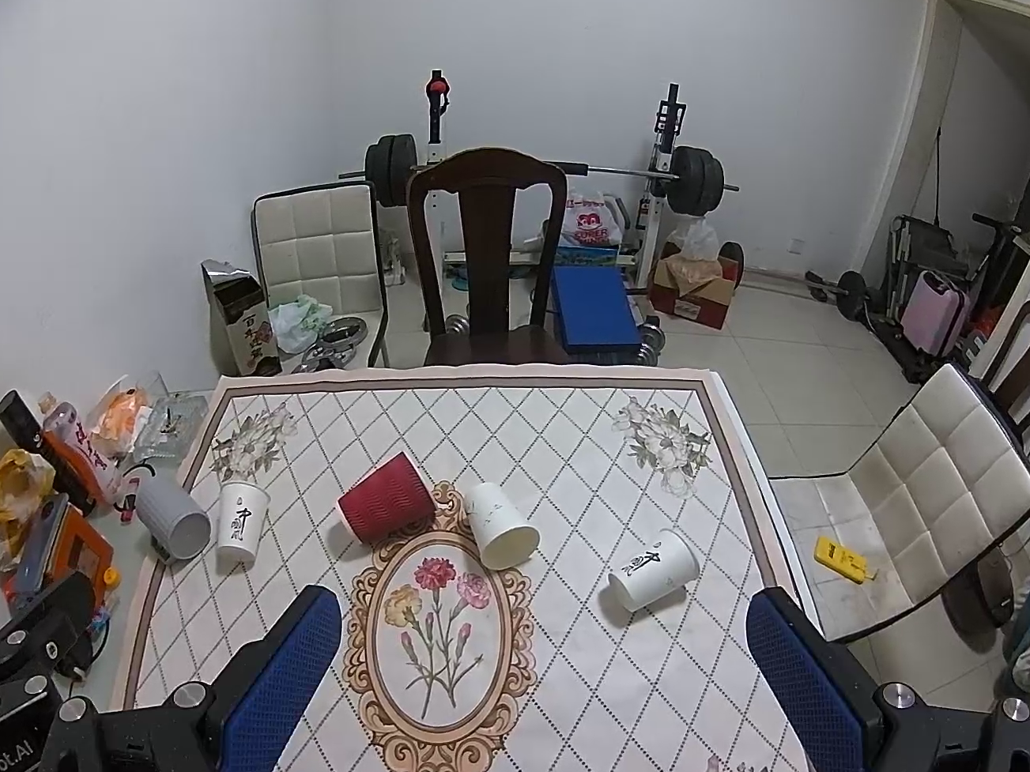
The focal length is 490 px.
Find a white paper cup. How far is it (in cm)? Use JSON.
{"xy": [505, 536], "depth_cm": 53.7}
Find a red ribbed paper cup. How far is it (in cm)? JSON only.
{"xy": [390, 497], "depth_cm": 55.7}
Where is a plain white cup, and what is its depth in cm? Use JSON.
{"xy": [241, 504], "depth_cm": 53.8}
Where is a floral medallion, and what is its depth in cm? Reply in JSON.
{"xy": [439, 660], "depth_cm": 49.8}
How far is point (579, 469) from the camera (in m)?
0.69
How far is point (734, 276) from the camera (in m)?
2.16
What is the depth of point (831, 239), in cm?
245.5
